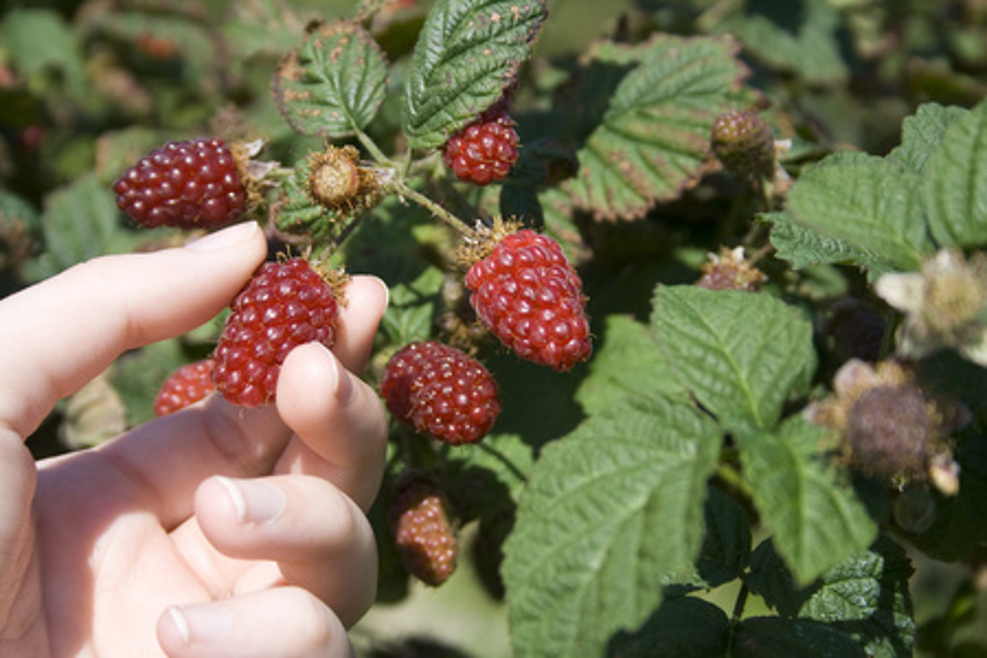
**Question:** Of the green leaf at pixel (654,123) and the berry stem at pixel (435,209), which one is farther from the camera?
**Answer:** green leaf

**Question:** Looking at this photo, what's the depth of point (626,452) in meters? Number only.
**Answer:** 0.232

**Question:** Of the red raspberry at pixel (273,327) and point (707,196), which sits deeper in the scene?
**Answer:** point (707,196)

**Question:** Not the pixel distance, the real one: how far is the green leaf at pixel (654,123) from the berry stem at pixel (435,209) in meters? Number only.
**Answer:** 0.091

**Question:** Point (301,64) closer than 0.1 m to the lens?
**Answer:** no

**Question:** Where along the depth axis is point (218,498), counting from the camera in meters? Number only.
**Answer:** 0.249

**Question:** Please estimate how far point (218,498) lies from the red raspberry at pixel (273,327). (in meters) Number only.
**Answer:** 0.033

